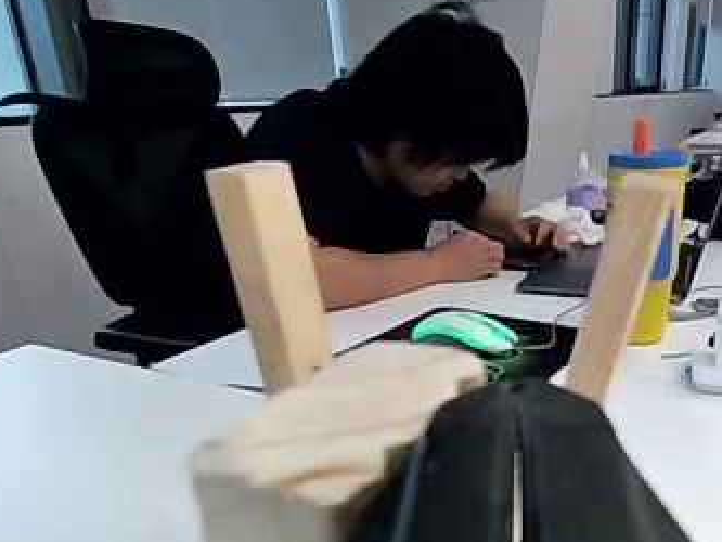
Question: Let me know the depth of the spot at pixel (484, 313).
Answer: 33.5 inches

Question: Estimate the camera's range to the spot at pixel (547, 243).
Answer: 42.6 inches

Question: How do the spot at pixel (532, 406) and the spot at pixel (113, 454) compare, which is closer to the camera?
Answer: the spot at pixel (532, 406)

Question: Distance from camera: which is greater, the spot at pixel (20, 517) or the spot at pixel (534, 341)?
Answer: the spot at pixel (534, 341)

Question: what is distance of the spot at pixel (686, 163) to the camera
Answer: 25.2 inches

